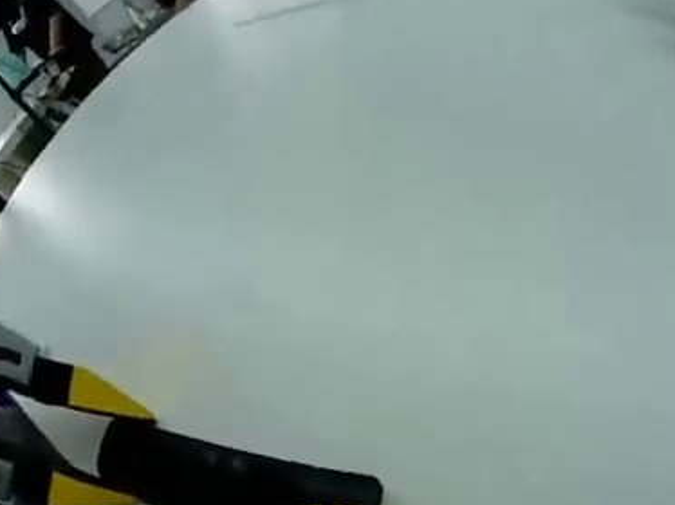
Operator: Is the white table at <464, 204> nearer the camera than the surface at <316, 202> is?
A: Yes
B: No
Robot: A
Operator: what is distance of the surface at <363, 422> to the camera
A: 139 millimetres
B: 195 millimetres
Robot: A
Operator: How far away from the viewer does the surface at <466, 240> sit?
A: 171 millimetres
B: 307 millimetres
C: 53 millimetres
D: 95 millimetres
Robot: A
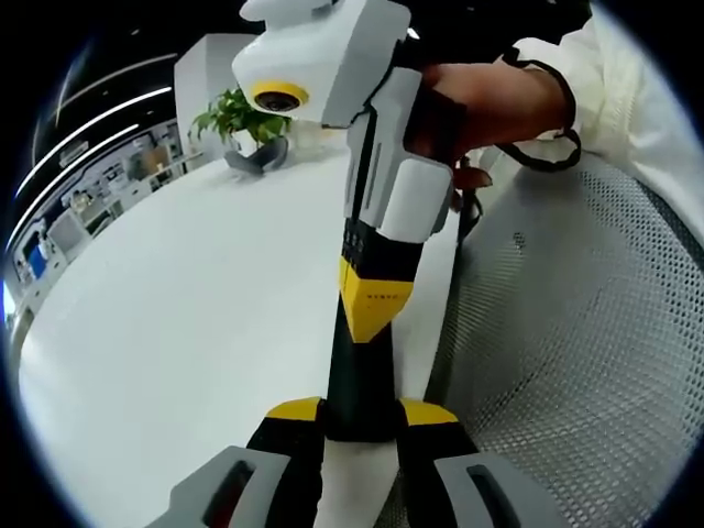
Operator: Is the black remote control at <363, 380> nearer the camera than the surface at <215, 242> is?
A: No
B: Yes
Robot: B
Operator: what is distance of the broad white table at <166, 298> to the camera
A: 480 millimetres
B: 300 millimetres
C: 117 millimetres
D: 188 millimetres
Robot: D
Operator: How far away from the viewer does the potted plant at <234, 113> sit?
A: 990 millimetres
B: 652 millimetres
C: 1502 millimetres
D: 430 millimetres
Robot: D
